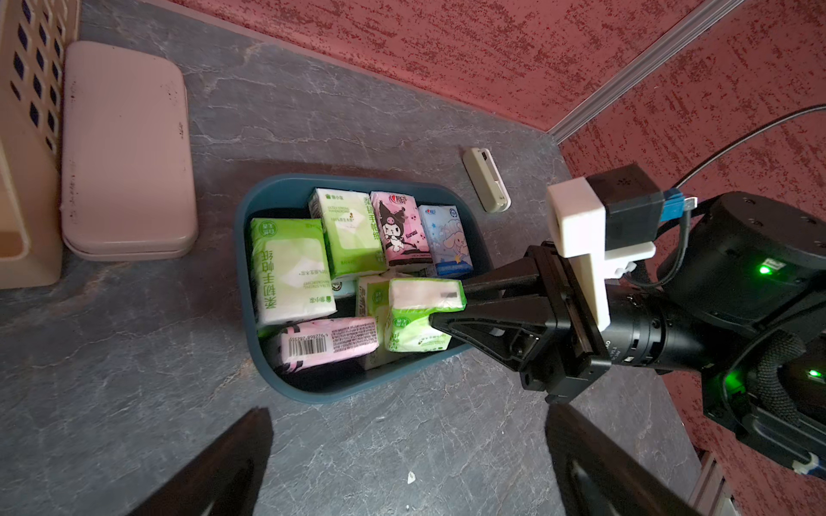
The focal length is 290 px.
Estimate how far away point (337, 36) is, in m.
0.413
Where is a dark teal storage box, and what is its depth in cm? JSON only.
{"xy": [279, 196], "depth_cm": 23.3}
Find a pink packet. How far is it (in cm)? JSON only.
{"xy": [408, 256], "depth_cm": 27.3}
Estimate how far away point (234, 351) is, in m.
0.225
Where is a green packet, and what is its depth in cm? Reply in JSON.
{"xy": [420, 296], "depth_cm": 20.5}
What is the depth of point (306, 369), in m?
0.213
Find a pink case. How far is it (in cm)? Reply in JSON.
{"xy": [127, 208], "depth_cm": 19.8}
